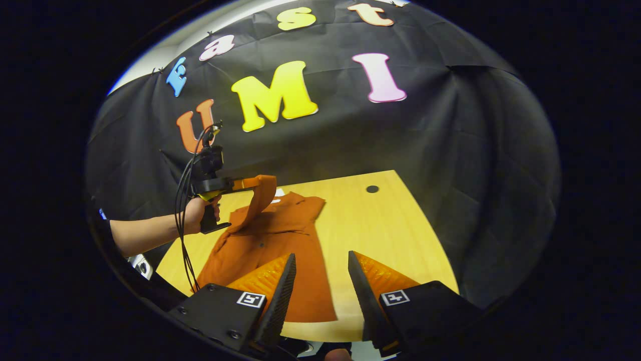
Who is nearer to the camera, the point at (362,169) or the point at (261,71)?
point at (261,71)
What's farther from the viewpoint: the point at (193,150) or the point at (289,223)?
point at (193,150)
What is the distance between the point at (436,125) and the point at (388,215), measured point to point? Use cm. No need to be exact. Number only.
57
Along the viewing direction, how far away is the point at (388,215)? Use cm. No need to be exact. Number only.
51
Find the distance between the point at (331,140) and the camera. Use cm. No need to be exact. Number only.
68
